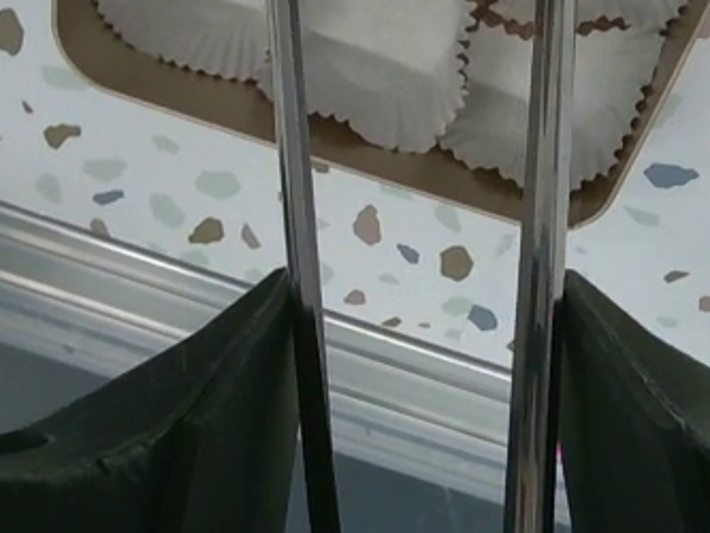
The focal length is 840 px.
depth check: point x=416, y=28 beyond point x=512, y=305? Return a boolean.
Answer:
false
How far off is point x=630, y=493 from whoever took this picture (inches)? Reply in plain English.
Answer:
Point x=630, y=493 lies at roughly 3.6 inches from the camera.
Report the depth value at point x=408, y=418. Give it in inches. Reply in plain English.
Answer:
Relative to the camera, point x=408, y=418 sits at a depth of 16.7 inches.
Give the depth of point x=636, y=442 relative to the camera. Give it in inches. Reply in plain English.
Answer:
The depth of point x=636, y=442 is 3.5 inches.
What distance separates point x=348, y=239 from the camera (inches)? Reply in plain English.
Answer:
The range from the camera to point x=348, y=239 is 14.3 inches.
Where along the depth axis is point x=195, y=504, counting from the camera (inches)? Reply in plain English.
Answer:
From the viewpoint of this photo, point x=195, y=504 is 3.2 inches away.
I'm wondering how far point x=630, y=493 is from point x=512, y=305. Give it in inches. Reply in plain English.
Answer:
Point x=512, y=305 and point x=630, y=493 are 11.0 inches apart.
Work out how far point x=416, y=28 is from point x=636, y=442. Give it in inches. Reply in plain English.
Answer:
The actual distance between point x=416, y=28 and point x=636, y=442 is close to 8.6 inches.
